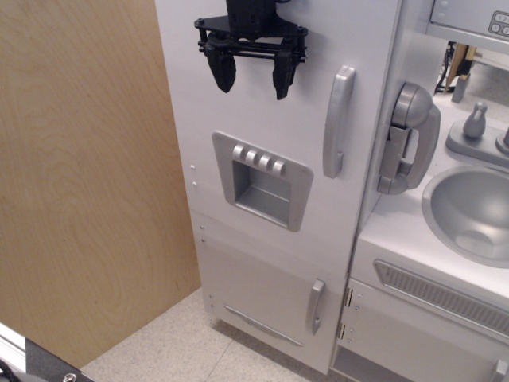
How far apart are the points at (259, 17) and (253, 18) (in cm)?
0.5
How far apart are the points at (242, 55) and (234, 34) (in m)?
0.026
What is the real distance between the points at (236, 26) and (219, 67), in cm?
4.7
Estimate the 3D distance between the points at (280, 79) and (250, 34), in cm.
4.8
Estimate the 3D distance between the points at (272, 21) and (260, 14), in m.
0.026
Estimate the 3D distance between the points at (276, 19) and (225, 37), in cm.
5.2
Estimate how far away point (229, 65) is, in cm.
46.8
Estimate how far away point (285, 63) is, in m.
0.425
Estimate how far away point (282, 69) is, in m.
0.431
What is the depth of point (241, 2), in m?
0.397
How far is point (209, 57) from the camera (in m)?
0.447
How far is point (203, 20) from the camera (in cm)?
44.1
